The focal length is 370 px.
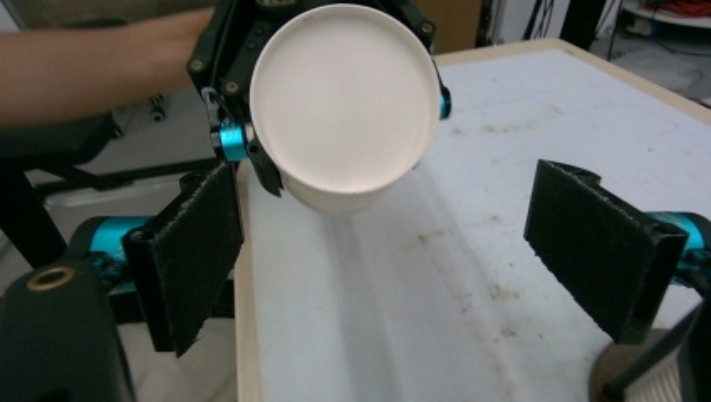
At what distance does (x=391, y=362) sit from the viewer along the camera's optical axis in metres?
0.233

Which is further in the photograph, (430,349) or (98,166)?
(98,166)

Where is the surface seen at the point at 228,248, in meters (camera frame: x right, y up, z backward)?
(-0.033, -0.013, -0.096)

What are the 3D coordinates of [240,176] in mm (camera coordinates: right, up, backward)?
(-124, 26, -393)

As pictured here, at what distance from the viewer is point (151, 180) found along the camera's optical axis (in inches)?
63.48

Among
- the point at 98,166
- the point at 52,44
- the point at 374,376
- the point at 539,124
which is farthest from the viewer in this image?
the point at 98,166

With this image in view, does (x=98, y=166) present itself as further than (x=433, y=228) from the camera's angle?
Yes

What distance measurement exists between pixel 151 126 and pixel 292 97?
2.175m

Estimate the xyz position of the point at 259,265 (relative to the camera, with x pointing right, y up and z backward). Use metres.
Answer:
(-0.079, -0.054, -0.300)

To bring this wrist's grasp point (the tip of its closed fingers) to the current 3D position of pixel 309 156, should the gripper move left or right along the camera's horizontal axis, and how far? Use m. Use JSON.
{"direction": "left", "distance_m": 0.024}

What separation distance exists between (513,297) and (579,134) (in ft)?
0.799

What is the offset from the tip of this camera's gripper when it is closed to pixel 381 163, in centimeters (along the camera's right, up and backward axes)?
(0.0, 2.0, -1.5)

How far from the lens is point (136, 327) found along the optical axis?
0.419 m

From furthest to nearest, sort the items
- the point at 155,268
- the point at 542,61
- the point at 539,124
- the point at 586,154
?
1. the point at 542,61
2. the point at 539,124
3. the point at 586,154
4. the point at 155,268

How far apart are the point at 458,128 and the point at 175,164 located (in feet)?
4.831

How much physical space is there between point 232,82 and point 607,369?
0.833 feet

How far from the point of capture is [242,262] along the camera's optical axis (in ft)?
1.000

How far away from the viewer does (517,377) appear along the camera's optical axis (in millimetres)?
219

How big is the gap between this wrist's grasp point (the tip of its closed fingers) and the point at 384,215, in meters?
0.221

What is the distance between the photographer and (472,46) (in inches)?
79.27

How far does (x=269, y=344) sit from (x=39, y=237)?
0.480 meters

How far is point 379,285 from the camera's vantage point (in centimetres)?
27.7

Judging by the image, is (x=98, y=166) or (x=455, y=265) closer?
(x=455, y=265)

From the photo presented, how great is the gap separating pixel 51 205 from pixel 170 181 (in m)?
0.500

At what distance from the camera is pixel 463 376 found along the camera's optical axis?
223 millimetres

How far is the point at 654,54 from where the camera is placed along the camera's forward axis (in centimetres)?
217.2

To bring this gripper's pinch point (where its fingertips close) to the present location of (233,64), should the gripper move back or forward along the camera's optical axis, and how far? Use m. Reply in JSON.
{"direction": "forward", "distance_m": 0.055}
